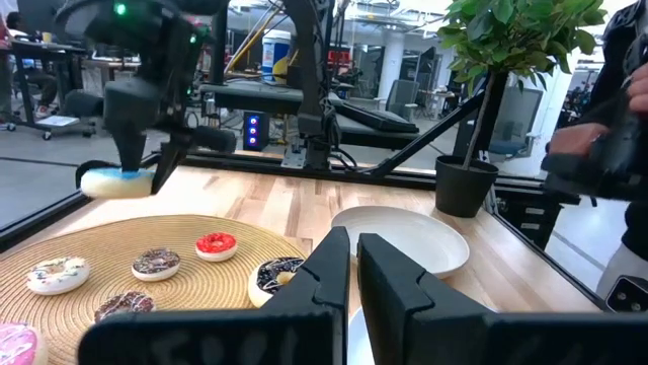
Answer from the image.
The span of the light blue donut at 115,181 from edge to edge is 36 millimetres.
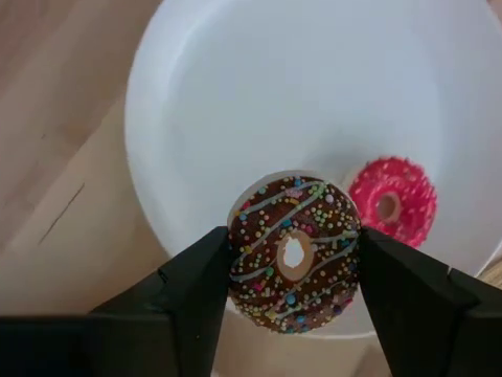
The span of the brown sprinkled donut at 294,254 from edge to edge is 36 millimetres.
